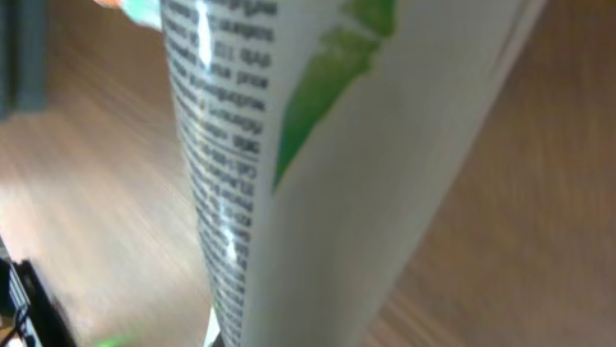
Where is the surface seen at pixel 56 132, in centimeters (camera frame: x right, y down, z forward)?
(-26.7, -4.4, 41.8)

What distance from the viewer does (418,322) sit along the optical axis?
0.165m

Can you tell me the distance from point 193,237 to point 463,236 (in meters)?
0.175

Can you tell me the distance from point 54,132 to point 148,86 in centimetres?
21.9

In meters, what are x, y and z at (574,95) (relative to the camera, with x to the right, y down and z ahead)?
(0.076, -0.022, 0.125)

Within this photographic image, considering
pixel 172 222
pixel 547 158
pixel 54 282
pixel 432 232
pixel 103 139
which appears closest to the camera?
pixel 547 158

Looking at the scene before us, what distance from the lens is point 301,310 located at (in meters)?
0.060

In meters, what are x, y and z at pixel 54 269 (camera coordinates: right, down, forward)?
(-0.320, 0.122, 0.491)

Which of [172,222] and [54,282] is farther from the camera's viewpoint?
[54,282]

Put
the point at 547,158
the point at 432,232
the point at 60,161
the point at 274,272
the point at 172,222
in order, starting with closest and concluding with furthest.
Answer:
the point at 274,272, the point at 547,158, the point at 432,232, the point at 172,222, the point at 60,161

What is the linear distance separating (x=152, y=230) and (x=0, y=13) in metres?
0.304

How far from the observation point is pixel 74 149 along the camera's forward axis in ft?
1.282

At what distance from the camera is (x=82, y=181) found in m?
0.389

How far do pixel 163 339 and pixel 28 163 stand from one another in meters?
0.354

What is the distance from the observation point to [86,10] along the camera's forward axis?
333 millimetres

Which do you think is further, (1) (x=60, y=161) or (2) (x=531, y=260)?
(1) (x=60, y=161)

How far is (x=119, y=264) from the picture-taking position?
353 millimetres

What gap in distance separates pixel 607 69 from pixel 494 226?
55 millimetres

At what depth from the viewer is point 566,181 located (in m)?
0.128

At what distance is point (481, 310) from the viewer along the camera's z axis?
14.9 cm

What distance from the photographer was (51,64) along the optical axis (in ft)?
1.327

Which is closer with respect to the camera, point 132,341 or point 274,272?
point 274,272

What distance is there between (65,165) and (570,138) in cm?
43.8
